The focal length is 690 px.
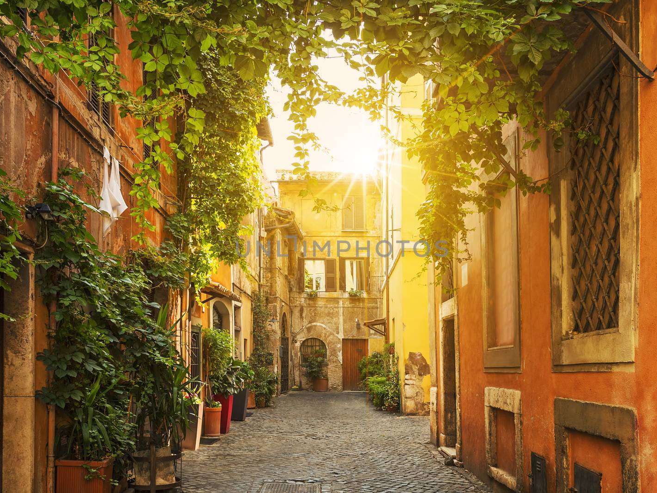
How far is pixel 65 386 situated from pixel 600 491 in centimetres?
416

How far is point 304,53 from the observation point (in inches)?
164

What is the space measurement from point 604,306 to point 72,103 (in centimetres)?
484

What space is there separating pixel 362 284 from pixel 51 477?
25.3 meters

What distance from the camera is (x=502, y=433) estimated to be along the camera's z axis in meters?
7.68

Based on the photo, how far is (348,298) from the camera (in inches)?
1198

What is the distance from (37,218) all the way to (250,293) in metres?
16.2

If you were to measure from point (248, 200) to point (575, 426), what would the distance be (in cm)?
727

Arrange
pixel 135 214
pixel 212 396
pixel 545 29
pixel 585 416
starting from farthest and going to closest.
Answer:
pixel 212 396
pixel 135 214
pixel 585 416
pixel 545 29

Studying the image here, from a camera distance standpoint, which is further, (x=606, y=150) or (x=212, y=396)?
(x=212, y=396)

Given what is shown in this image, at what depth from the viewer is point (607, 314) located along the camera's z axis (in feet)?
15.0

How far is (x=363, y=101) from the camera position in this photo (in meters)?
4.88

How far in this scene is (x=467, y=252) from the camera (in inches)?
334

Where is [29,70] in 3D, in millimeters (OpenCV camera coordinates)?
(-2263, -1331, 5266)

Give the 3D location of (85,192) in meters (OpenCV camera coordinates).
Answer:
(-2.33, -0.52, 6.65)

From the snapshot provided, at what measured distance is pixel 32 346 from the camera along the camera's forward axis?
5.43m

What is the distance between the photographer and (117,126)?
8.01 meters

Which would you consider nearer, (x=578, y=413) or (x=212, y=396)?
(x=578, y=413)

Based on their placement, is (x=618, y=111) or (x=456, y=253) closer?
(x=618, y=111)

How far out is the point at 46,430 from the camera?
5.68m

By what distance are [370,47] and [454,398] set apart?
832 cm

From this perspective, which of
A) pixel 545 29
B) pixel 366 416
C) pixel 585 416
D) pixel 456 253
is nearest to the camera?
pixel 545 29

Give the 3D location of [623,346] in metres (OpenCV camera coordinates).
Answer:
(1.77, 0.60, 4.11)
